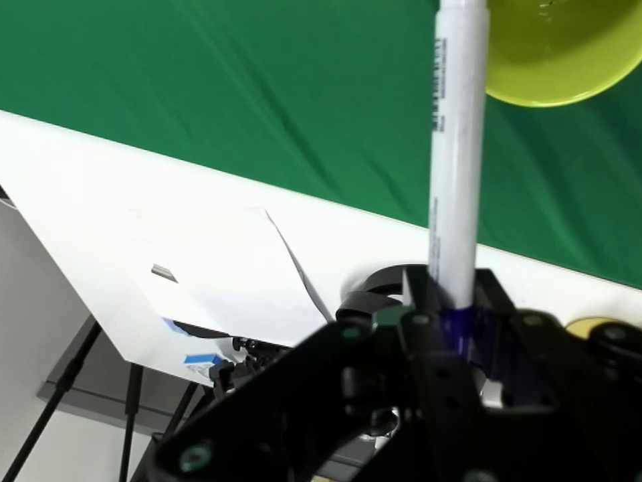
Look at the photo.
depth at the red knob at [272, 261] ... not in frame
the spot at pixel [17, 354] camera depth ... 64 inches
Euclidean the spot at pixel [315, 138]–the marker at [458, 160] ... 11 inches
